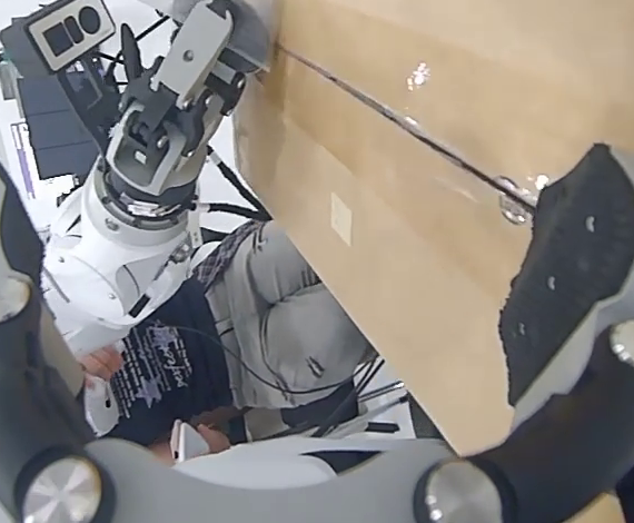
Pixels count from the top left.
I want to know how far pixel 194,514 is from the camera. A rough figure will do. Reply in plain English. The camera sees pixel 194,514 at a depth of 61 millimeters.
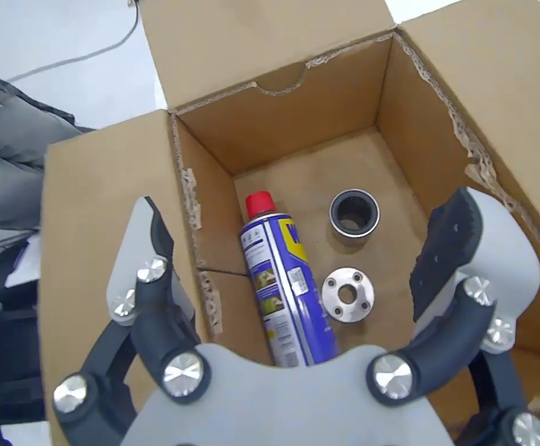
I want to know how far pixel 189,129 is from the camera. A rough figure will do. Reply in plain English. The camera sees pixel 189,129 at a depth of 280 millimeters.
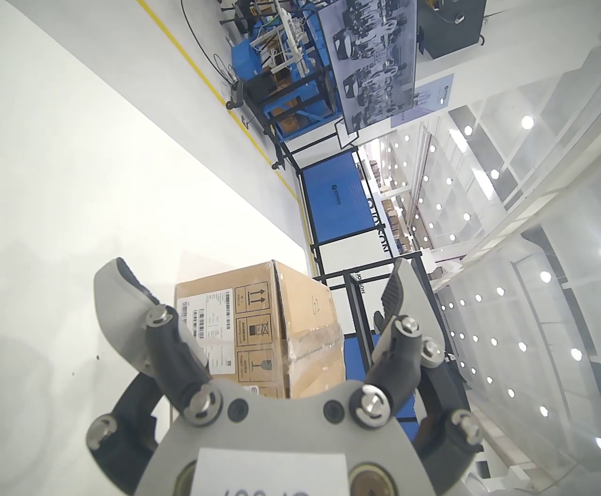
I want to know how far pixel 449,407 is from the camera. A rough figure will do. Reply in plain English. The camera sees pixel 449,407 at a depth of 67 millimeters.
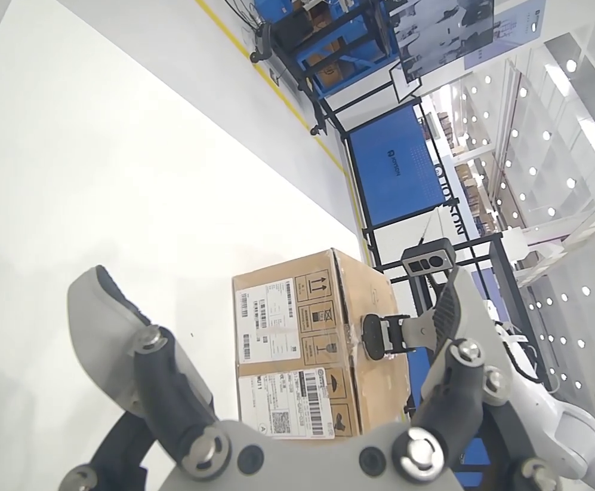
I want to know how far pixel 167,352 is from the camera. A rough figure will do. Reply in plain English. The camera sees pixel 167,352 at a depth of 73 millimeters.
